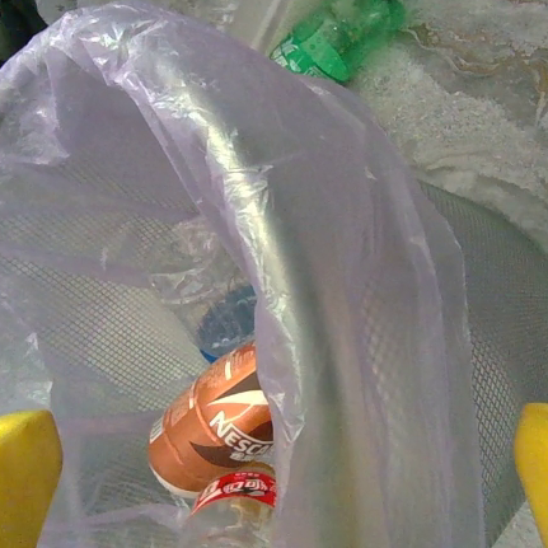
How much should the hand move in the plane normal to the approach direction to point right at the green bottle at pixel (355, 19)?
2.1 in right, 2.6 in up
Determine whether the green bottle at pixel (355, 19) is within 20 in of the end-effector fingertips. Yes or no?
Yes
